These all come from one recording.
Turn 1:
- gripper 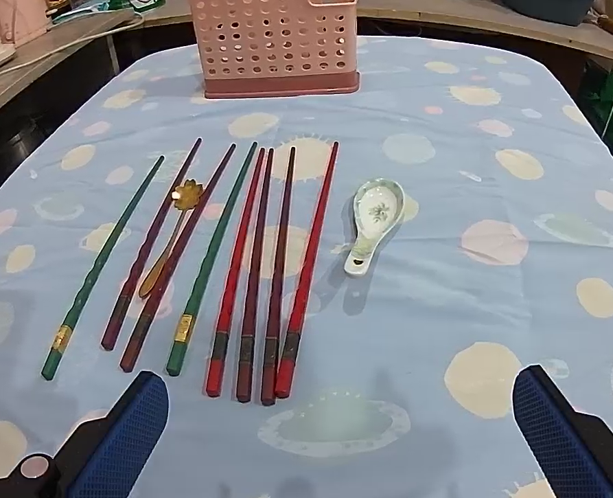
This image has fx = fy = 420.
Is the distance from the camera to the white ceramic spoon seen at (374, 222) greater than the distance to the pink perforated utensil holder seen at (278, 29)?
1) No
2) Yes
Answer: 1
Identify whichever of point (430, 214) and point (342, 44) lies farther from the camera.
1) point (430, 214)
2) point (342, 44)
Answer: 2
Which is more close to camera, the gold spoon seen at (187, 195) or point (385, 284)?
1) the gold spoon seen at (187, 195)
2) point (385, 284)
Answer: 2
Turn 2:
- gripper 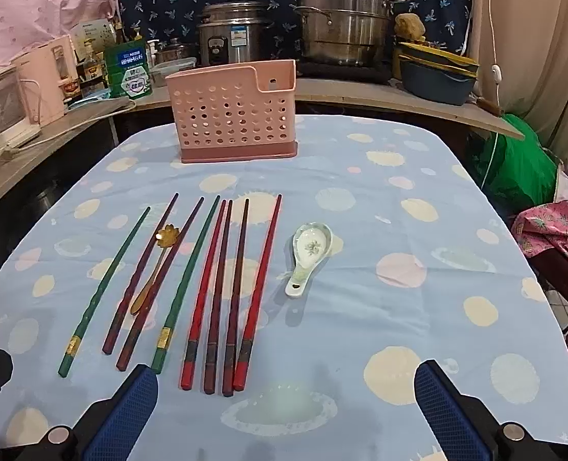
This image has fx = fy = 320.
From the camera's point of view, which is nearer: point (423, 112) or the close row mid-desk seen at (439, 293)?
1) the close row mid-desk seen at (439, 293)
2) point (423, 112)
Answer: 1
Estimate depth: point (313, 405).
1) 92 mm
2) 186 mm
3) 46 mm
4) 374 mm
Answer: 2
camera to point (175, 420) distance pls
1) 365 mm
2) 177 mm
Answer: 2
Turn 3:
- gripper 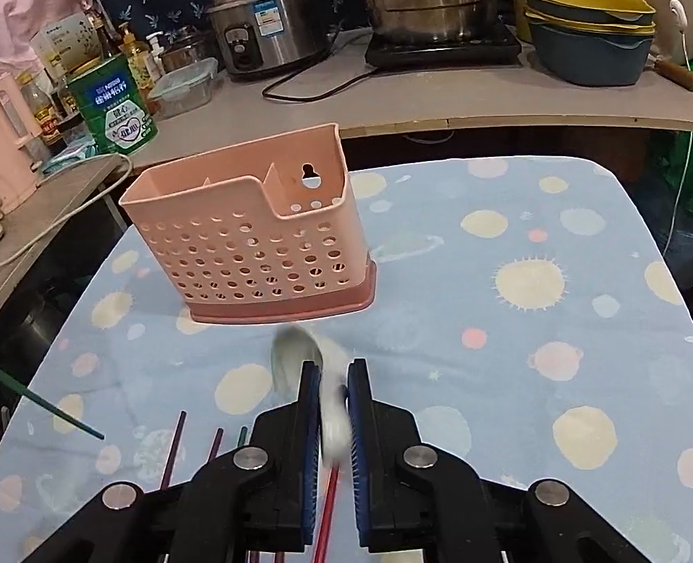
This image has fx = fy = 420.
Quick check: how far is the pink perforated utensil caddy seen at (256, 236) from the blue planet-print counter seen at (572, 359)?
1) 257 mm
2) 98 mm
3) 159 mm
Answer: 1
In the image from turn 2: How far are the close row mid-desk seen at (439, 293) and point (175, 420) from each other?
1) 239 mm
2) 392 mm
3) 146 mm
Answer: 1
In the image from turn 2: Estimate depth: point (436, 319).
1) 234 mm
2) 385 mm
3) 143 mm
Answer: 1
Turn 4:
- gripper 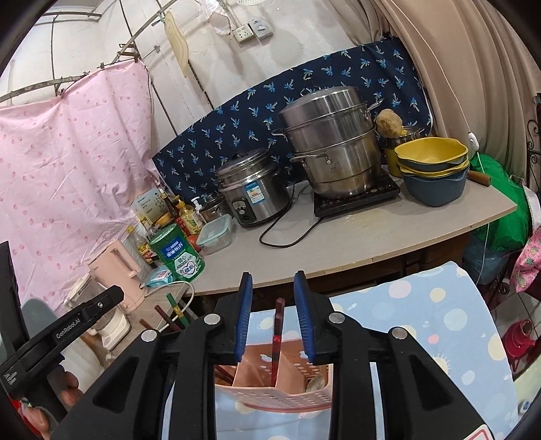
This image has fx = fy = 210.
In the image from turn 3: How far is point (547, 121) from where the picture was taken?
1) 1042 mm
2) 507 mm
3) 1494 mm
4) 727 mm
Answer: 2
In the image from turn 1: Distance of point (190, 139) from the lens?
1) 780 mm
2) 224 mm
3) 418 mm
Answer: 3
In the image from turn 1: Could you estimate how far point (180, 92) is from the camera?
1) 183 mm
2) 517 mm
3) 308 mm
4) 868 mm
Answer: 2
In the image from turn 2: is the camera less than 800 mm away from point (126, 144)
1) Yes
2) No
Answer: 1
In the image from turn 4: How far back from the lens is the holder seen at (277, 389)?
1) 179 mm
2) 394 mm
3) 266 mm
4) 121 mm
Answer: 1
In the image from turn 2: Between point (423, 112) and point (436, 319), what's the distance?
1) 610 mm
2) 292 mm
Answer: 1
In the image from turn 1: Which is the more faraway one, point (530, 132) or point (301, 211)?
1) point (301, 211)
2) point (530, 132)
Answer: 2
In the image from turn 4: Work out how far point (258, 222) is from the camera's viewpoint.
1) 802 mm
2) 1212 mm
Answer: 1
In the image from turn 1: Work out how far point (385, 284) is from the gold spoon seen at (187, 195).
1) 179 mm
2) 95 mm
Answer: 1
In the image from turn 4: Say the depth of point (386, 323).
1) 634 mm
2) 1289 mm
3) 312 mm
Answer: 3
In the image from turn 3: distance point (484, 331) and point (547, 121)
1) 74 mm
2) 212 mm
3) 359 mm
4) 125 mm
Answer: 3
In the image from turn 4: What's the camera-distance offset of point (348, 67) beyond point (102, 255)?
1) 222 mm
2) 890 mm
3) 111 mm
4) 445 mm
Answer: 3
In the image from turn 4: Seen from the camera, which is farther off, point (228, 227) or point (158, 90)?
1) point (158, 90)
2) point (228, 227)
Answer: 1
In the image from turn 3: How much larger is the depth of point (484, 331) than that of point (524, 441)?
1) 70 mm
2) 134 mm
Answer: 1
